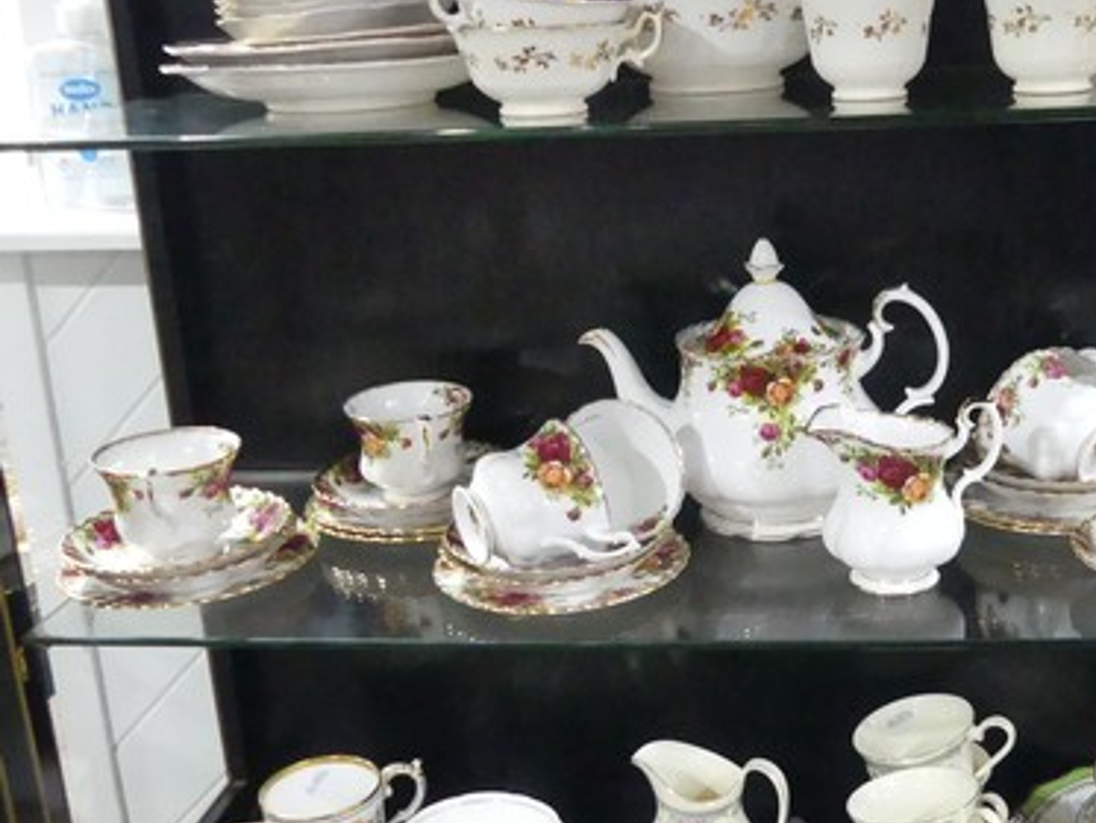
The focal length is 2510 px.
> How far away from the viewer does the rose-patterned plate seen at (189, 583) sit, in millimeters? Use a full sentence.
The distance between the lens and the rose-patterned plate seen at (189, 583) is 1637 millimeters.
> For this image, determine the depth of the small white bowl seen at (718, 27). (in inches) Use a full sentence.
The small white bowl seen at (718, 27) has a depth from the camera of 61.2 inches.
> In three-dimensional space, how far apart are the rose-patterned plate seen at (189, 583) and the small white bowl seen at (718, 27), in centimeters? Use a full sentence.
Going straight from the rose-patterned plate seen at (189, 583) to the small white bowl seen at (718, 27) covers 49.9 centimeters.
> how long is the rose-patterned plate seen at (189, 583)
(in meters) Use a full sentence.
Based on the photo, the length of the rose-patterned plate seen at (189, 583) is estimated at 0.168 meters.
